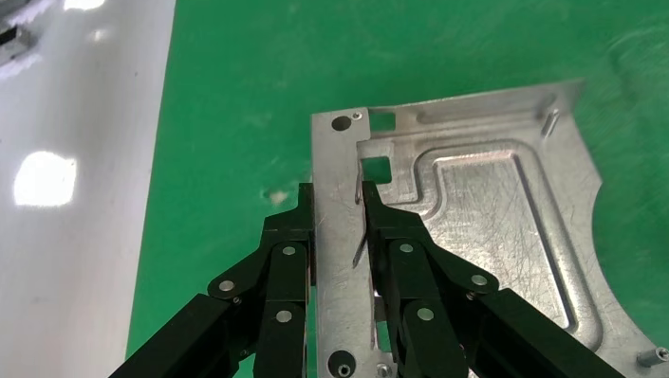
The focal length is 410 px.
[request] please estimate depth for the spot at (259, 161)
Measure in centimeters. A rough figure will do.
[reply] 23
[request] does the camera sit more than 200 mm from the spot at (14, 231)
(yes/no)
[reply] yes
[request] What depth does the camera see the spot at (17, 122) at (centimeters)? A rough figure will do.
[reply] 46
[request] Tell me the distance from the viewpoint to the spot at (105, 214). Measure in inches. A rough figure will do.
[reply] 15
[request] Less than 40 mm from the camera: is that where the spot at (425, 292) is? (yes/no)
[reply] no
